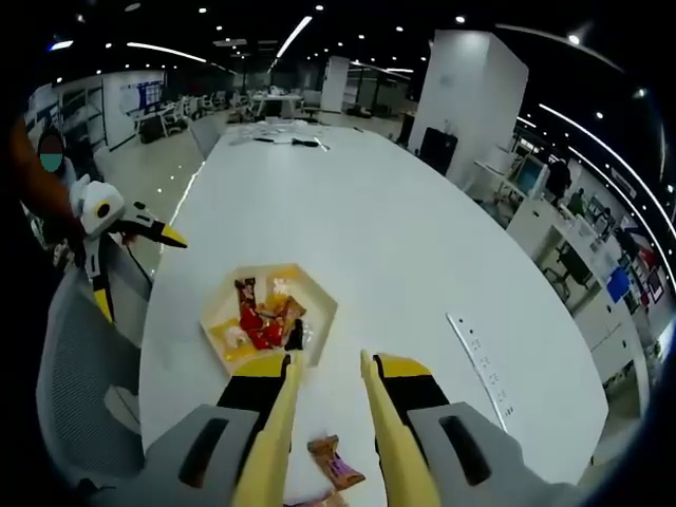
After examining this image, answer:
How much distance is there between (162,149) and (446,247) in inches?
223.30

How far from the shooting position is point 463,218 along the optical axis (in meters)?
0.746

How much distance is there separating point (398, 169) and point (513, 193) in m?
2.601

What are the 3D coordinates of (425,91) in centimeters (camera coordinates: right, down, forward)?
(126.3, -231.6, 225.8)

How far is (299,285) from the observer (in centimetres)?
39.5

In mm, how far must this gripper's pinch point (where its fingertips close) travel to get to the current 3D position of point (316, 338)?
220

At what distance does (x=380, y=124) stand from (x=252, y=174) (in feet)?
18.038

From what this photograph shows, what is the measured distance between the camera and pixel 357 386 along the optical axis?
0.958 feet

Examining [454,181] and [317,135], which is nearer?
[317,135]

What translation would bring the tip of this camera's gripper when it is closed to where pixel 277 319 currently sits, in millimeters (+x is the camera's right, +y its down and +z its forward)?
(-96, 36, 192)

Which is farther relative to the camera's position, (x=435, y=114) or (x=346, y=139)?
(x=435, y=114)

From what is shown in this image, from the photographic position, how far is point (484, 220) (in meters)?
0.784

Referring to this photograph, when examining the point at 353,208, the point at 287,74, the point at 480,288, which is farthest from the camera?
the point at 287,74

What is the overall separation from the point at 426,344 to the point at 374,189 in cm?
57.5

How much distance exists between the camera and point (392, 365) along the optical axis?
87mm

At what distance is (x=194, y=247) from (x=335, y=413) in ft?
1.435

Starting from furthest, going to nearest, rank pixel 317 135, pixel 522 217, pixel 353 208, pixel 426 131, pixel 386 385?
1. pixel 426 131
2. pixel 522 217
3. pixel 317 135
4. pixel 353 208
5. pixel 386 385

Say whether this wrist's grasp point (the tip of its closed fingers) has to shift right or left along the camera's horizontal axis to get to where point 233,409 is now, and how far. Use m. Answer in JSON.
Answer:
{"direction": "left", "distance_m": 0.045}

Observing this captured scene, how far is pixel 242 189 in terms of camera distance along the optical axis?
0.642 meters

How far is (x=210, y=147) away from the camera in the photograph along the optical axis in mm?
915

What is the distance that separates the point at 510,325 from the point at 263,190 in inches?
31.29

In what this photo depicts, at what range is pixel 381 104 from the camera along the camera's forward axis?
16.047ft

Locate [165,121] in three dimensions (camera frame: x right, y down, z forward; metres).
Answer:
(-4.130, -3.353, 3.514)

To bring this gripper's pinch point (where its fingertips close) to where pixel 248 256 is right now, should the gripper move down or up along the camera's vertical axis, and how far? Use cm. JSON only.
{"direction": "up", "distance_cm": 6.1}

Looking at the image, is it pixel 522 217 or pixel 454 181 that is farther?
pixel 454 181

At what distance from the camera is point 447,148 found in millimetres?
2158

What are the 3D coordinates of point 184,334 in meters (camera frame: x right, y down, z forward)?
(-0.249, 0.126, 0.297)
